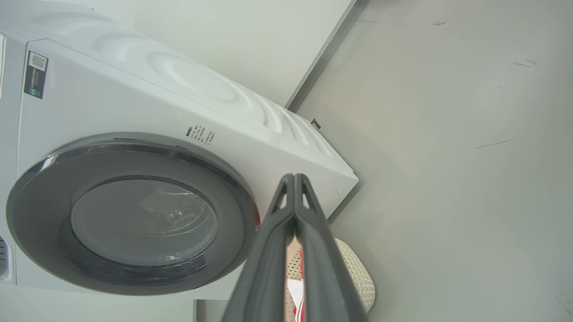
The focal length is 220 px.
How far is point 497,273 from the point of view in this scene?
31.7 cm

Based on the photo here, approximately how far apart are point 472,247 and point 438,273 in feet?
0.243

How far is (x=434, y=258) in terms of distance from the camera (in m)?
0.400

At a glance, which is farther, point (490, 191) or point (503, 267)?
point (490, 191)

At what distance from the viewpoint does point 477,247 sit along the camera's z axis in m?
0.352

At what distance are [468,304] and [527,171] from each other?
0.232m

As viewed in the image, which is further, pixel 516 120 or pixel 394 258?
pixel 394 258

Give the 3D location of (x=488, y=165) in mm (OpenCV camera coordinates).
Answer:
(365, 11, 383)

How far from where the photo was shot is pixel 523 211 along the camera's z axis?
1.046 ft

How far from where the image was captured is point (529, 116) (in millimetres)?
354

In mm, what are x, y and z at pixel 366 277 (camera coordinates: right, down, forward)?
(160, 231, 428)

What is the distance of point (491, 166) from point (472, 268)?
0.585ft

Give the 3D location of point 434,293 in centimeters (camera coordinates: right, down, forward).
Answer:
(26.6, 23.8, 38.0)

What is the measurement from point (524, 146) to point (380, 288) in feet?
1.228

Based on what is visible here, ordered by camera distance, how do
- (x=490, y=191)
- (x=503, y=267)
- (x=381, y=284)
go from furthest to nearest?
(x=381, y=284) → (x=490, y=191) → (x=503, y=267)

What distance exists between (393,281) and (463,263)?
0.457ft

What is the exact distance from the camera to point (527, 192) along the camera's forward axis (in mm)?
323

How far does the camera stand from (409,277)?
0.424 meters

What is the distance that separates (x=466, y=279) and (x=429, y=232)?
0.314 ft

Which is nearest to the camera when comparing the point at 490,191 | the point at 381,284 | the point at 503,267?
the point at 503,267

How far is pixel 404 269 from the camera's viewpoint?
43.9 centimetres

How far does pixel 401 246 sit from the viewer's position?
46.2 centimetres

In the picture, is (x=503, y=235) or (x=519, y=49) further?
(x=519, y=49)
